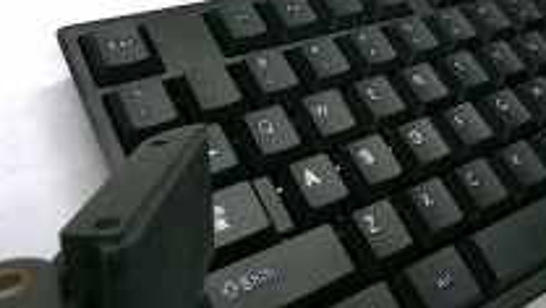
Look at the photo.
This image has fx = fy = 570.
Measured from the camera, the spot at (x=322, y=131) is 16.3 centimetres away.
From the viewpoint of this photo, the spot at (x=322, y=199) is 15.2 centimetres away.
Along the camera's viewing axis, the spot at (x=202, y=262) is 9.8 centimetres out.
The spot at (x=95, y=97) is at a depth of 16.0 centimetres.
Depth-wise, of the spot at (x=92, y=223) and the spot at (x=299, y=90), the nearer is the spot at (x=92, y=223).
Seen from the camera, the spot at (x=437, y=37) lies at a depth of 20.0 centimetres.
